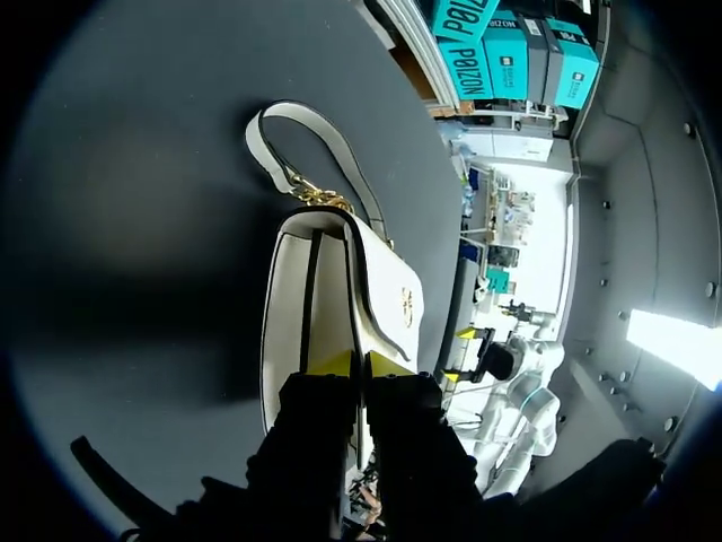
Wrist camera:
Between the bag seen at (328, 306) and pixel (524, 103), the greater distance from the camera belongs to pixel (524, 103).
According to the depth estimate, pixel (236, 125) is one hundred thirteen millimetres from the camera.
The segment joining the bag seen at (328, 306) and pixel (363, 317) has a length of twenty-four millimetres.
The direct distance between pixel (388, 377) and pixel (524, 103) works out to four thousand one hundred sixteen millimetres.
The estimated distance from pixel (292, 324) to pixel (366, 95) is two hundred forty-seven millimetres.
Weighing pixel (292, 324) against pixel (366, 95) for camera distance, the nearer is pixel (292, 324).
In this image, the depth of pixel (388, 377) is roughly eighty-six millimetres.
